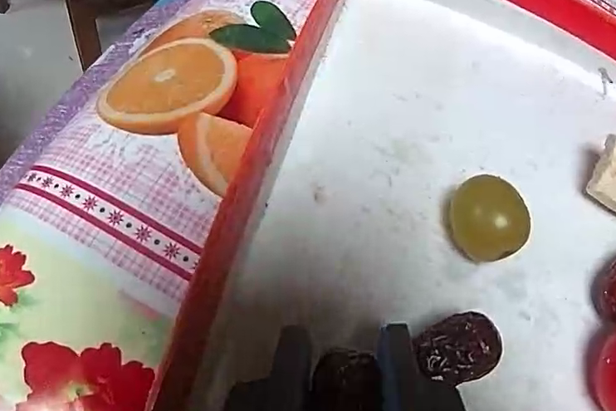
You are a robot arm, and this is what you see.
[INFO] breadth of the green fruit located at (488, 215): 2.3 centimetres
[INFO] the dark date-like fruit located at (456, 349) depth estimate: 12.1 centimetres
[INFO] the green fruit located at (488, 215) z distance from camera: 13.7 centimetres
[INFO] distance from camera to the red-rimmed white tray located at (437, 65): 18.9 centimetres
